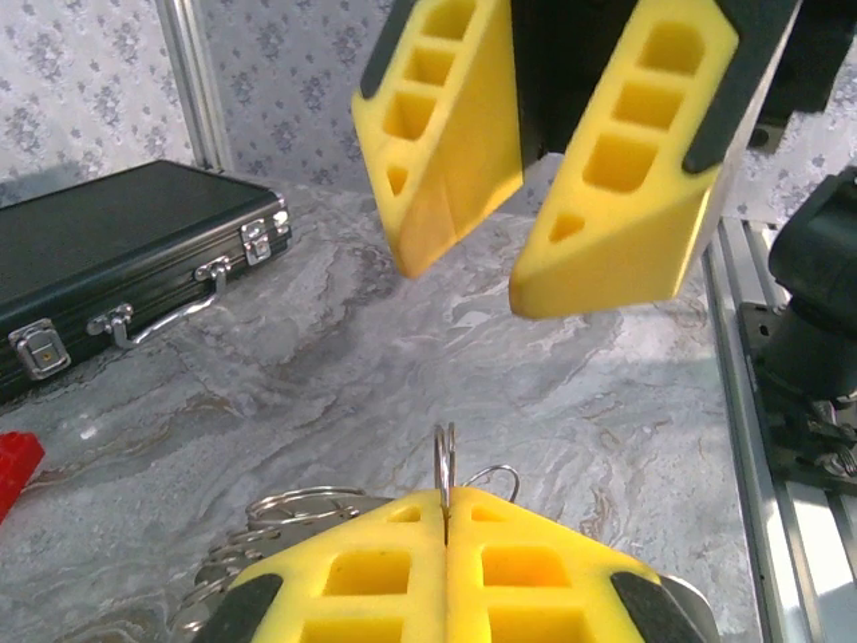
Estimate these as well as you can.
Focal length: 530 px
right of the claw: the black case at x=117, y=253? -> No
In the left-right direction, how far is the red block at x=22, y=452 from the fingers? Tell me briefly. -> 25.3 cm to the left, more or less.
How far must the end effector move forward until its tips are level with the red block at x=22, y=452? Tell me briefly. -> The red block at x=22, y=452: 17.8 cm.
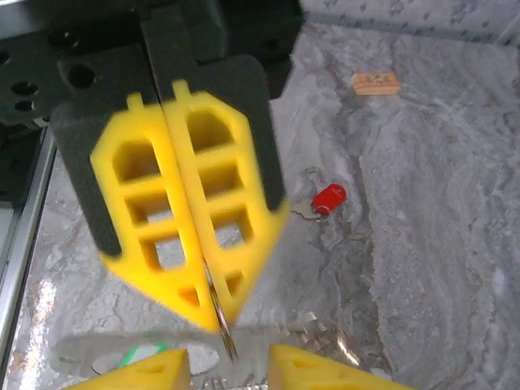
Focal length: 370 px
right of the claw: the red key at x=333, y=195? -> Yes
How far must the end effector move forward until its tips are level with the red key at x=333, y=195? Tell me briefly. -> The red key at x=333, y=195: 29.5 cm.
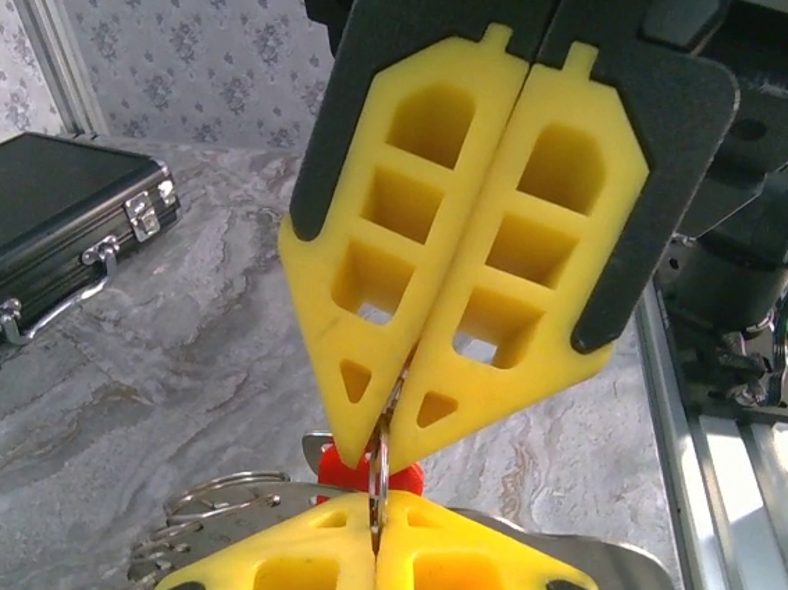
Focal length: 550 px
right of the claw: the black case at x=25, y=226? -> No
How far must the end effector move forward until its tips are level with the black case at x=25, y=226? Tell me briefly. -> The black case at x=25, y=226: 33.5 cm.
